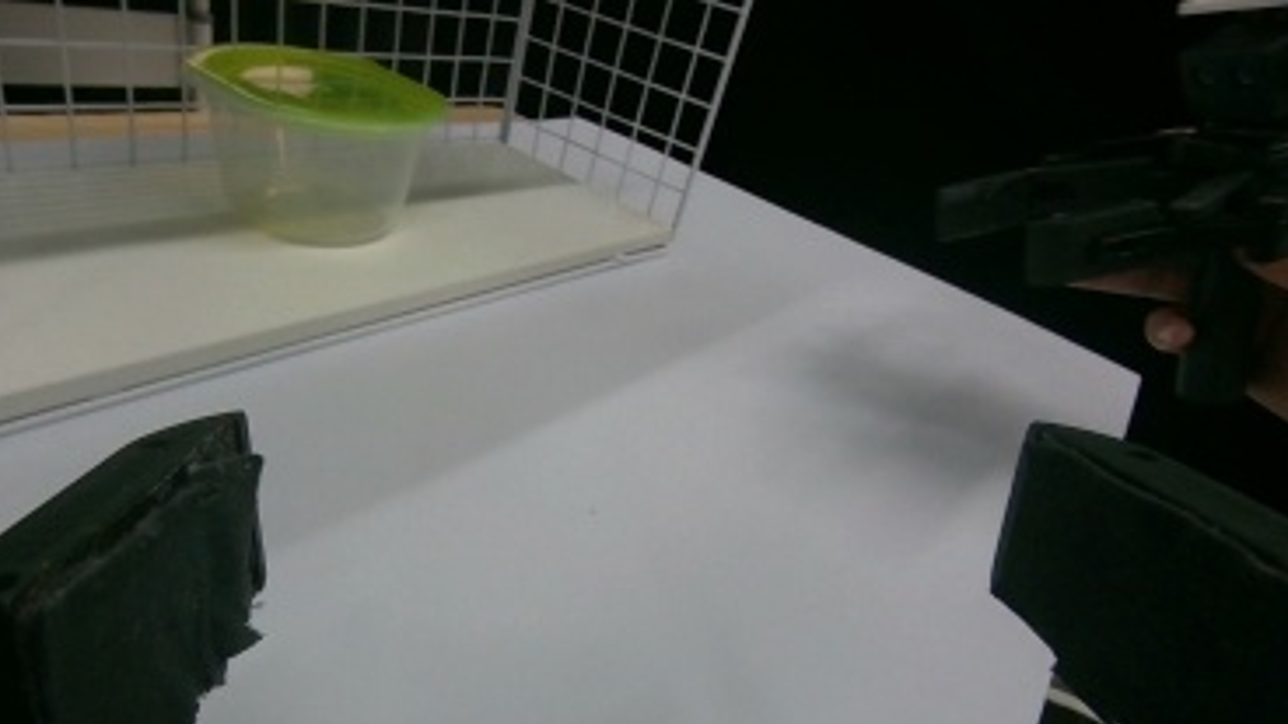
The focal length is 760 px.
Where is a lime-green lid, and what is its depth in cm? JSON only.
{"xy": [362, 92], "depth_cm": 36.7}
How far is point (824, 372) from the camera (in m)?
0.392
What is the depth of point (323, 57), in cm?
36.6
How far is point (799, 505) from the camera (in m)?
0.289
